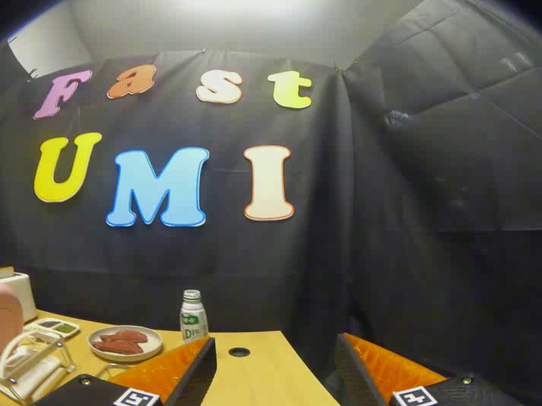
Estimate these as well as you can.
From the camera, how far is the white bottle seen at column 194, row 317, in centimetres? Roughly 44.6 centimetres.
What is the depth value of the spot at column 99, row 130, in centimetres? Roughly 76.0 centimetres.
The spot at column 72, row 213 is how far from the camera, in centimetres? Roughly 66.0 centimetres.
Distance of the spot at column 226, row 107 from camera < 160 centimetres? Yes.
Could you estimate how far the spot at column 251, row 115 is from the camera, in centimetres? Roughly 90.4 centimetres.
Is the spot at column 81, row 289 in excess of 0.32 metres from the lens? Yes.
